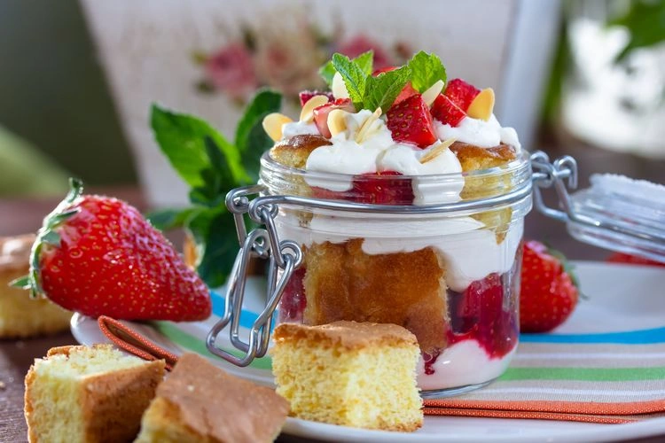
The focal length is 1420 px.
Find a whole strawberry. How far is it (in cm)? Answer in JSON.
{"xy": [113, 263], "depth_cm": 44.1}
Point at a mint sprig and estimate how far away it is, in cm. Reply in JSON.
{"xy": [212, 177], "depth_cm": 49.5}
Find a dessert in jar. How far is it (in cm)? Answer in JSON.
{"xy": [402, 241], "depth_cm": 39.4}
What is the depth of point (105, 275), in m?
0.441
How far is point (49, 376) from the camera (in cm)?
37.0
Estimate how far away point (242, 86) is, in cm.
66.6
